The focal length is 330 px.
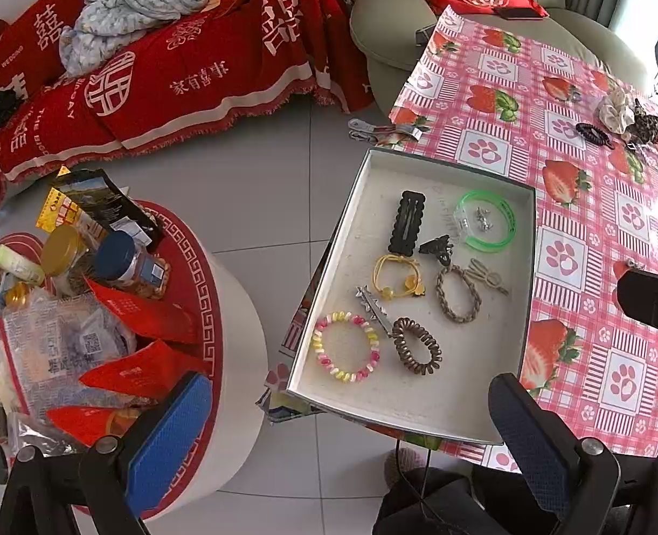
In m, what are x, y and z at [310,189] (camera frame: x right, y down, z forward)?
(-0.063, -0.253, 1.064)

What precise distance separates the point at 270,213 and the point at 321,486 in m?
0.827

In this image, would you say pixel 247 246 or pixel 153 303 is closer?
pixel 153 303

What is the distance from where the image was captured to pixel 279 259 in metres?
0.991

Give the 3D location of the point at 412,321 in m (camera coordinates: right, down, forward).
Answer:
(0.082, 0.053, 0.316)

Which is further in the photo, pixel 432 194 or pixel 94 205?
pixel 94 205

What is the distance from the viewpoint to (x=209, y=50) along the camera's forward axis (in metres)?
0.862

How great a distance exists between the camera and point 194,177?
1.166m

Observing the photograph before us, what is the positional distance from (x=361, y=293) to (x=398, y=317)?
4.6 cm

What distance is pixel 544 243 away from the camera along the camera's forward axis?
34.0cm

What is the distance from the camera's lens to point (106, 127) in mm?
1027

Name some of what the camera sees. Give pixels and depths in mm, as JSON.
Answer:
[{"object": "red sofa cover", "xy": [194, 50], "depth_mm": 862}]

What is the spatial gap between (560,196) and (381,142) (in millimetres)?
258

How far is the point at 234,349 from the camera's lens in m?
0.602

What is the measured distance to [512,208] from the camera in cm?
35.4

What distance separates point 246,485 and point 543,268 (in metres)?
0.892

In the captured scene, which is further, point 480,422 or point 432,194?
point 432,194

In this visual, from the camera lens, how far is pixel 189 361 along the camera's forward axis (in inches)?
18.66
